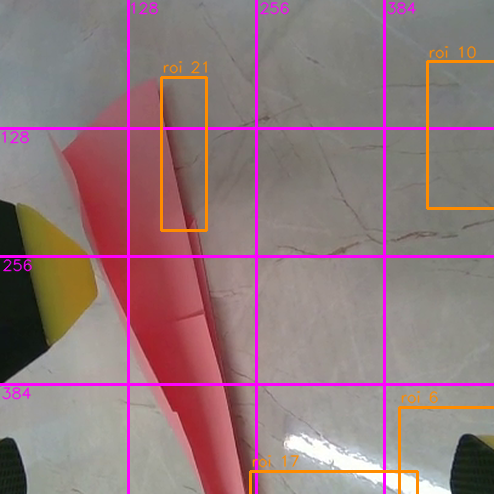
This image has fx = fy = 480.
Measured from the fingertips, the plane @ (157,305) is 4.7 inches away.
